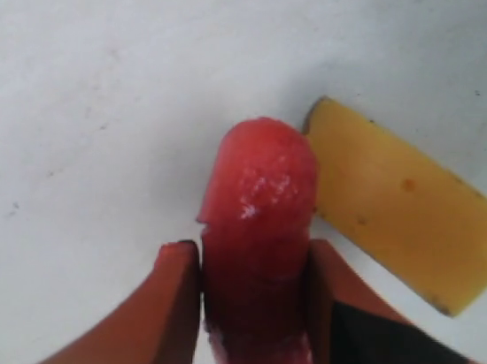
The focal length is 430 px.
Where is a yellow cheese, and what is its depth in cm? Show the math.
Location: (431, 229)
Edge pixels: (363, 249), (433, 161)
Apparent size = √((433 - 363)² + (249 - 161)²) = 112 px
Physical size ≈ 3.1 cm
Distance = focal length · physical size / apparent size = 430 · 3.1 / 112 = 11.9 cm
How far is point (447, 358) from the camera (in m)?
0.068
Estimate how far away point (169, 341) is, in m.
0.071
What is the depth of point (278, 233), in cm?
9.6
